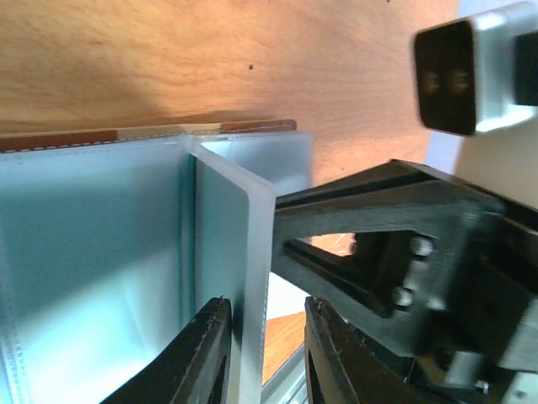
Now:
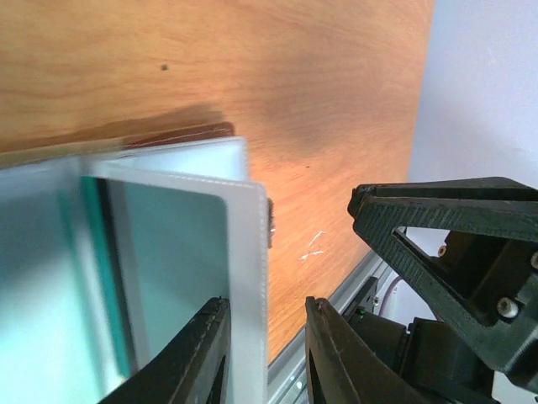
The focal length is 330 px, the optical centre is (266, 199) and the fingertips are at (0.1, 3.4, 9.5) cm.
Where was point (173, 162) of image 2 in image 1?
[251, 149]
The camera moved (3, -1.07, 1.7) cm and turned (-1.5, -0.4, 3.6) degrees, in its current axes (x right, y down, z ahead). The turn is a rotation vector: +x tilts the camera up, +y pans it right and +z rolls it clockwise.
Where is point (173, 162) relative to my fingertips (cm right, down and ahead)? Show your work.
In image 1: (251, 149)
Lens distortion: small
With the camera's turn undone = (251, 149) rotated by (1.5, 0.4, -3.6) degrees = (250, 141)
Disparity in x = 250 - 173 = 77 px
Pixels from centre = 250 - 266 = -16 px
Depth = (focal length * move right - pixels from centre * move ahead) / disparity = (330 * 3 - (-16) * 1.7) / 77 = (990 - (-27.2)) / 77 = 1017.2 / 77 = 13.2 cm
Right of the camera = (x - centre x) * depth / focal length = (173 - 266) * 13.2 / 330 = -3.7 cm
Down from the camera = (y - centre y) * depth / focal length = (162 - 199) * 13.2 / 330 = -1.5 cm
Offset = (right, down, depth) - fingertips = (-3.7, -1.5, 13.2) - (0.1, 3.4, 9.5) = (-3.8, -4.9, 3.7) cm
Between the fingers? no
